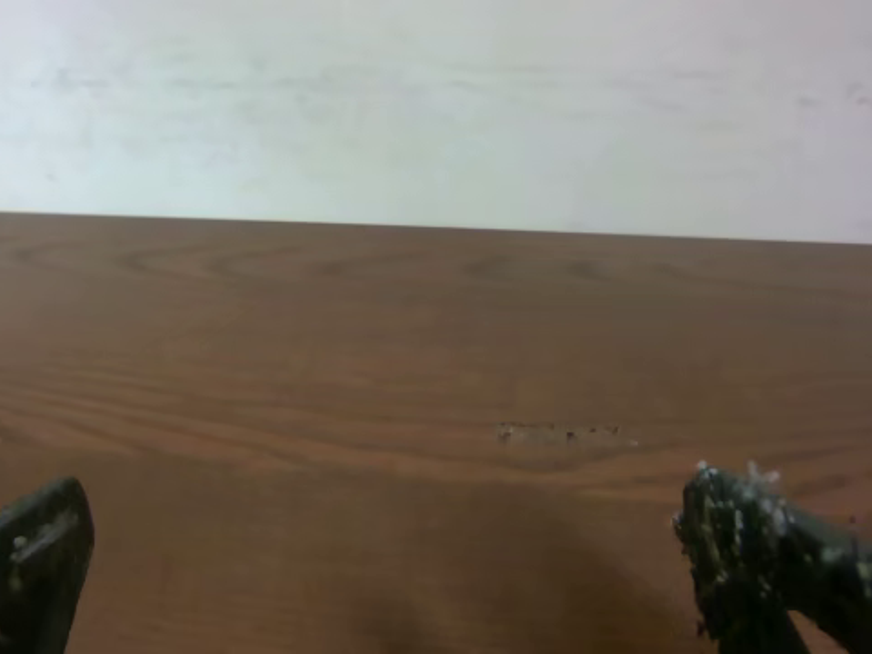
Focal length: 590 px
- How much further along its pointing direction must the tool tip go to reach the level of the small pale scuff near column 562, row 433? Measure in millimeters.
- approximately 217 mm
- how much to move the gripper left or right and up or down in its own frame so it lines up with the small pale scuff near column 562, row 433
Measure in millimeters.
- 109 mm to the right and 130 mm down
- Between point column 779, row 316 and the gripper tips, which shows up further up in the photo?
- point column 779, row 316
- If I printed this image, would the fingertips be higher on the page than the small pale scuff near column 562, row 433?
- no
